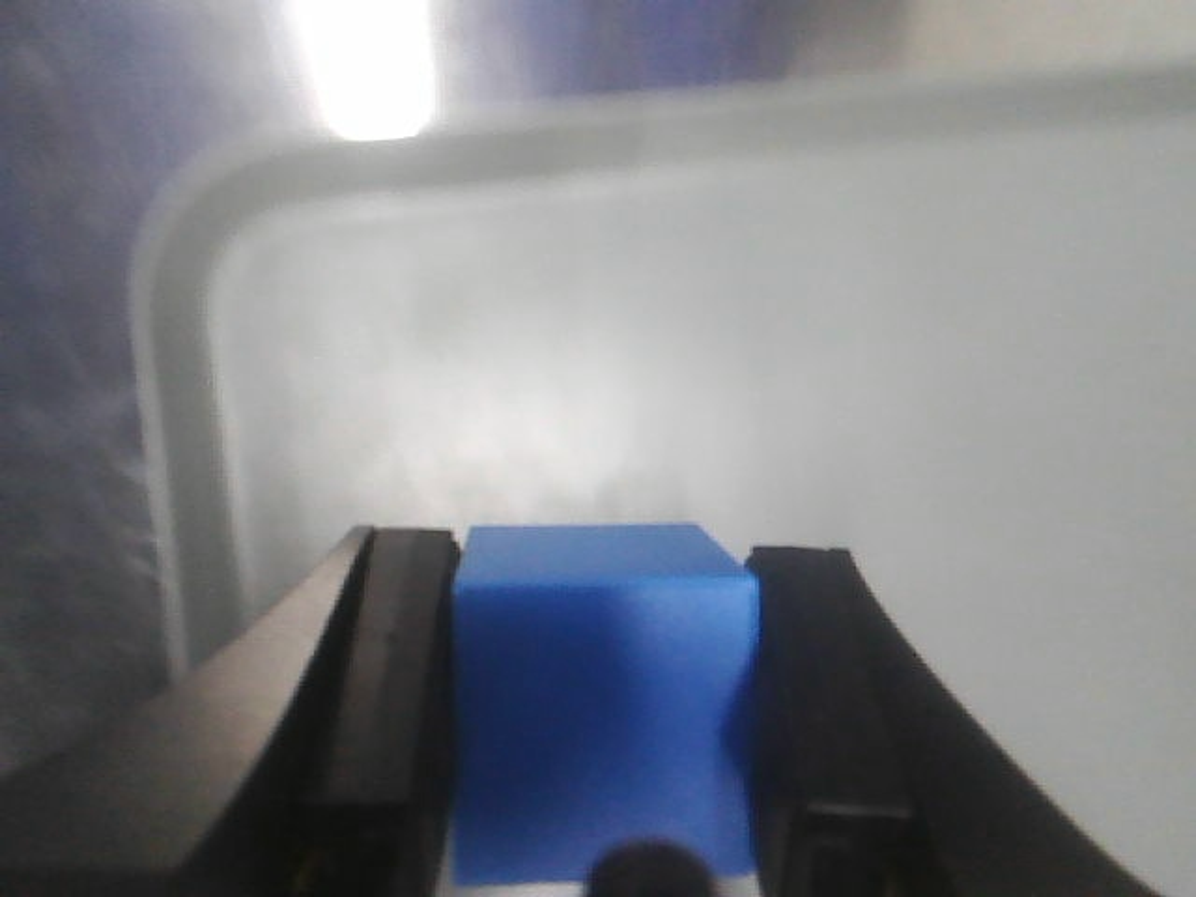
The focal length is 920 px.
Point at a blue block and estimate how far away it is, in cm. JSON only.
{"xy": [604, 640], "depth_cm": 9.9}
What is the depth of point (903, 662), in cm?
9.3
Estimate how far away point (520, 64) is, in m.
0.215
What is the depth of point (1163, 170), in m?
0.227
